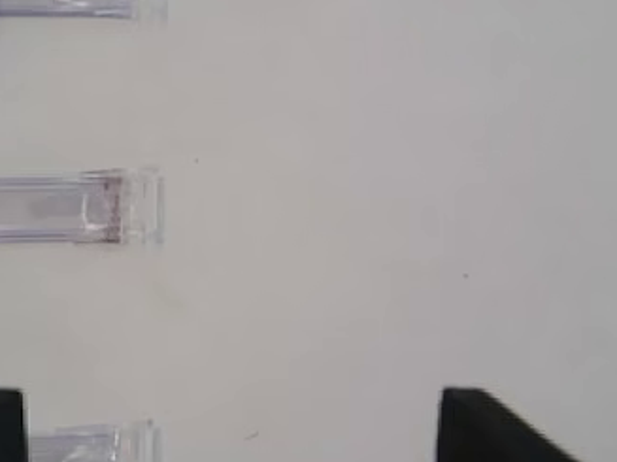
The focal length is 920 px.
Input: What depth does the camera see the point at <453, 285> at? Tell me briefly.
Output: I'd say 35.8 centimeters.
Input: delta depth the point at <238, 74> vs the point at <206, 391>? Tell me briefly.
Output: Something like 10.8 centimeters.
Input: how far is the point at <238, 74> from the point at <297, 363> in real life
Tell me briefly.
Output: approx 15.4 centimeters
